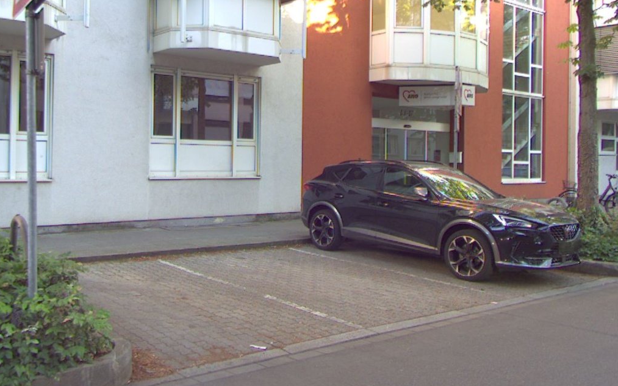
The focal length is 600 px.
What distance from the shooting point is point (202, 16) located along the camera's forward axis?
10626 millimetres

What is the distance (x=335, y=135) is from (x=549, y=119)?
10.8 meters

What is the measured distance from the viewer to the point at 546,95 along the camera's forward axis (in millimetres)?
22470

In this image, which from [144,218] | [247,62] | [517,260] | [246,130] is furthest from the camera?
[246,130]

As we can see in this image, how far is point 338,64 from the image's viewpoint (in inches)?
596

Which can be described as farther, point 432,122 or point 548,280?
point 432,122

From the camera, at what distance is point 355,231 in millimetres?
10120

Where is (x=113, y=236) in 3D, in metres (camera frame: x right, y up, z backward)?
(-3.16, -0.69, -9.44)

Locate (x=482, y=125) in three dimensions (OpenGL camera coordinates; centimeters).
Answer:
(533, 204, -1978)

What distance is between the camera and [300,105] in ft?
47.1

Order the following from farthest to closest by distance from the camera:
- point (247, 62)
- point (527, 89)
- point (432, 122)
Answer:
point (527, 89), point (432, 122), point (247, 62)

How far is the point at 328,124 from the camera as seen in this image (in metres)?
15.0

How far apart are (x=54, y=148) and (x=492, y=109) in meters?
14.5

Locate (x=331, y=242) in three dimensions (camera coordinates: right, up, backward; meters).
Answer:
(0.36, -0.80, -10.47)

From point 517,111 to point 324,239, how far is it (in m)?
16.4

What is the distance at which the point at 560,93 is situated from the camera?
76.0 feet

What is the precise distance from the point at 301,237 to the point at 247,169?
2746 millimetres

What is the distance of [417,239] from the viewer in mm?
9071

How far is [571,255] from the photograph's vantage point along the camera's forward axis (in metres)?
8.91

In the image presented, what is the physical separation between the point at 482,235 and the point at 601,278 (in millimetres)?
1753

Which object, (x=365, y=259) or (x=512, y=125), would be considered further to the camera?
(x=512, y=125)

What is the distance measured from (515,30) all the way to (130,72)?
1592 centimetres

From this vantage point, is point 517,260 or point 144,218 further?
point 144,218
